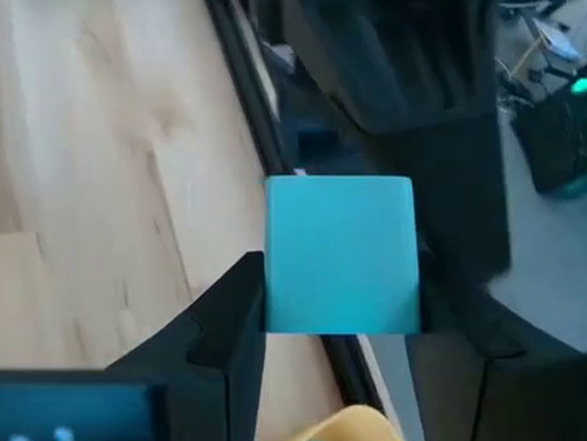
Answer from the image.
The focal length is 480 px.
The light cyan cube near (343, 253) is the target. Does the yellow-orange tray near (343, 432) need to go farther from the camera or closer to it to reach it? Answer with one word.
closer

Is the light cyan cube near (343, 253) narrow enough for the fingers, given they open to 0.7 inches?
no

